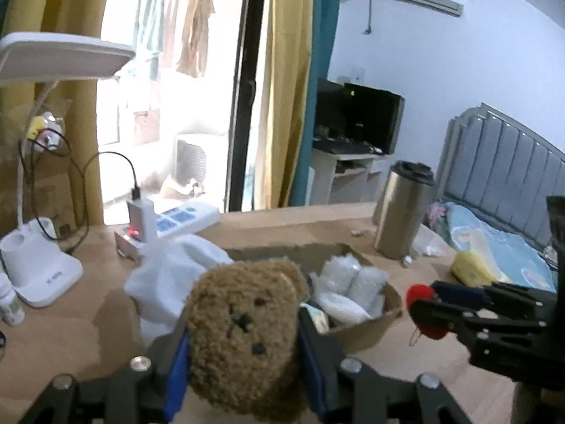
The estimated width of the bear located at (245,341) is 0.041 metres.
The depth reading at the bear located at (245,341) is 0.092 metres.
